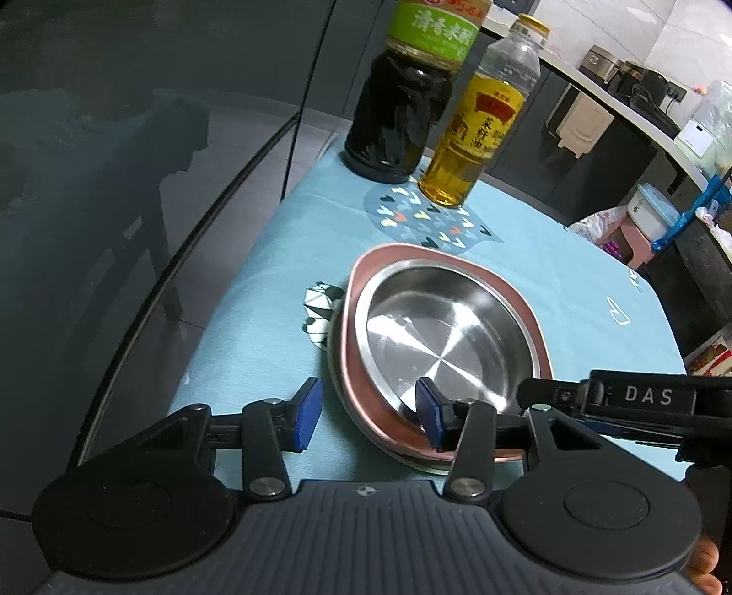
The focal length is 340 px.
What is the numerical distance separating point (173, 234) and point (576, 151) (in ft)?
4.847

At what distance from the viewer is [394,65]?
0.785ft

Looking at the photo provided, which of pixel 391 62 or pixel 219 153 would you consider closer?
pixel 391 62

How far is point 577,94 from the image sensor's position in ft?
3.213

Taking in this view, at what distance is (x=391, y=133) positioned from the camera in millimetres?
287

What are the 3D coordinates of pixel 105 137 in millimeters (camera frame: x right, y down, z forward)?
(-160, -104, 146)

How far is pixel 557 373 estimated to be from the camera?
9.85 inches

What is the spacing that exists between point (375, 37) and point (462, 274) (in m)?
1.328

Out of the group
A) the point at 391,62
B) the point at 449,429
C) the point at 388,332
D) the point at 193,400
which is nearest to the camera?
the point at 449,429

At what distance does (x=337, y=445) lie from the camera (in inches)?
6.62

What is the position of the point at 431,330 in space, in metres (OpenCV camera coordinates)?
(0.040, 0.014, 0.209)

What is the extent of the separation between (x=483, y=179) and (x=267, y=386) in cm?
157.0

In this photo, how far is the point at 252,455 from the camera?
0.237 ft

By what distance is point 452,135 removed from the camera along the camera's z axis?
11.31 inches

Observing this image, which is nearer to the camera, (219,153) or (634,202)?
(219,153)

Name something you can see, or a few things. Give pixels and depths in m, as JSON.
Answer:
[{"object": "pink bowl", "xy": [526, 316], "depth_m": 0.209}, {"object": "dark vinegar bottle", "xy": [398, 105], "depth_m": 0.266}, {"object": "yellow oil bottle", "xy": [476, 128], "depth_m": 0.269}, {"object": "steel bowl", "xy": [439, 334], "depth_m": 0.209}]

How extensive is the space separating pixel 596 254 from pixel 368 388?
1.477 ft

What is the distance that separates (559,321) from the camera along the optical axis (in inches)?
11.44
